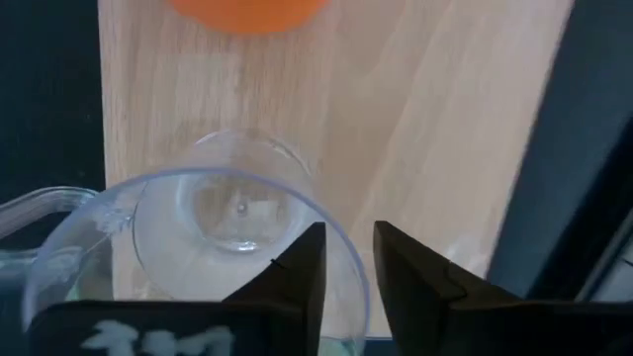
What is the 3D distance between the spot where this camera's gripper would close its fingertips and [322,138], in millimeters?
85

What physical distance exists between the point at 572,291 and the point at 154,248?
294 mm

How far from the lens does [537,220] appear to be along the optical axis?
0.727 ft

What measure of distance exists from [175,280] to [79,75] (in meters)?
0.12

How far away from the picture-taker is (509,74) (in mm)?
187

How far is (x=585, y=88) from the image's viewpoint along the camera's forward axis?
0.20m

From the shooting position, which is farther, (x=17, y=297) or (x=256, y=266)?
(x=17, y=297)

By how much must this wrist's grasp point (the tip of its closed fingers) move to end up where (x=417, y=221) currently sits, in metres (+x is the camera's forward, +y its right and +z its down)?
(0.097, 0.054, 0.009)

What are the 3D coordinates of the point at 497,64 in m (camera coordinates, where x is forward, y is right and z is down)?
(0.184, 0.105, -0.066)

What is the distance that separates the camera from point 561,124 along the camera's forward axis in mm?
203

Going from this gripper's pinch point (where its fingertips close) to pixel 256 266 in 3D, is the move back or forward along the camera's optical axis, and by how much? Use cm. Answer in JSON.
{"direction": "forward", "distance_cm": 4.9}

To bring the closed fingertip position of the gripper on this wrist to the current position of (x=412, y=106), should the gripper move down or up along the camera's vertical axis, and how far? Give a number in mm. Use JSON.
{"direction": "up", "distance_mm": 60}

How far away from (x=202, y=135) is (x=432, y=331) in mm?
151

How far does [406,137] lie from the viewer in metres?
0.19

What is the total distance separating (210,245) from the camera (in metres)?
0.16

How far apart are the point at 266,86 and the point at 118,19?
0.253 ft

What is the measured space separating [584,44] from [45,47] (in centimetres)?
29.9

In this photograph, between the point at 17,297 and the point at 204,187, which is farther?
the point at 17,297

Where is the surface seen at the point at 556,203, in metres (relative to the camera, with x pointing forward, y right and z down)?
(0.220, 0.166, 0.017)

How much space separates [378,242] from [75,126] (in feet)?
0.56

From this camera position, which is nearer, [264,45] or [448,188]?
[264,45]

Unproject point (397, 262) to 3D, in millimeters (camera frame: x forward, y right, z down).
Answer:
(81, 20, 21)

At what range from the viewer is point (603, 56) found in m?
0.20

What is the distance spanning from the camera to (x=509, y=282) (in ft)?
0.77

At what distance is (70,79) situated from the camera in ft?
0.54
